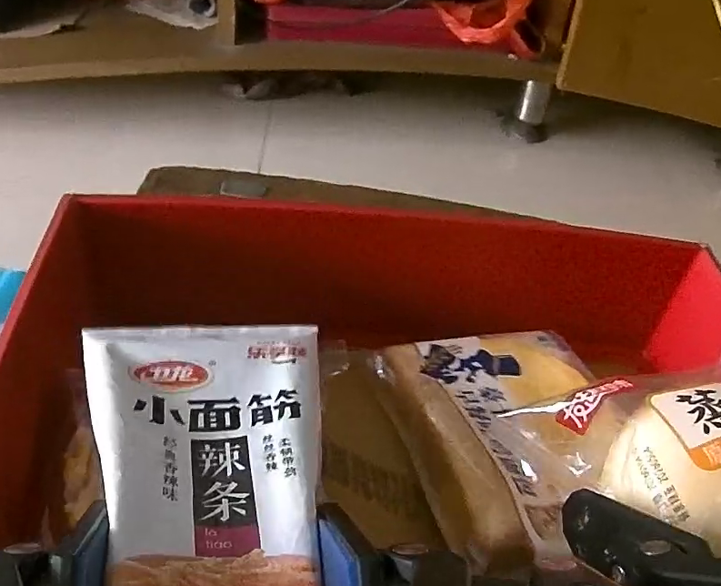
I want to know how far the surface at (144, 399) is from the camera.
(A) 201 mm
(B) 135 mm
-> B
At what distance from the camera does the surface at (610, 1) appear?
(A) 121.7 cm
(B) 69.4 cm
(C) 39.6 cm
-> B
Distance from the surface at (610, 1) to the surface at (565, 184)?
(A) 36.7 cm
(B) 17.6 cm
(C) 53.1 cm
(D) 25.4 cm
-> D
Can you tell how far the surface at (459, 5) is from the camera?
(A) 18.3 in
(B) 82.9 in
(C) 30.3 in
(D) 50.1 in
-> C
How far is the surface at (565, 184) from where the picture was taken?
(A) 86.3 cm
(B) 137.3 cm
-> A
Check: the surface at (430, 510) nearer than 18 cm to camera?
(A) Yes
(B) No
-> B
